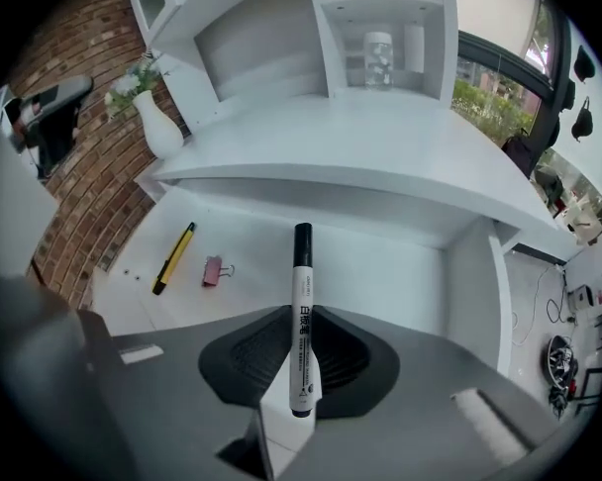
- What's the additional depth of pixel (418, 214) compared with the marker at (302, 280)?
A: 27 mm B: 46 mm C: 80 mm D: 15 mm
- A
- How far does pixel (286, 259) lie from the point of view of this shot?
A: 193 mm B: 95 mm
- A
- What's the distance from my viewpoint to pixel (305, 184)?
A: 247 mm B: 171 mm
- B
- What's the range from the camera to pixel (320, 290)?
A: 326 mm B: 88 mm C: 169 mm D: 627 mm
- C
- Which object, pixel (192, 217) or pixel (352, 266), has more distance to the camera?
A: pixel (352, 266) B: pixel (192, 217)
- B
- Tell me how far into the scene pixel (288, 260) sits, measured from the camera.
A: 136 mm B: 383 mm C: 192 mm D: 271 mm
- C
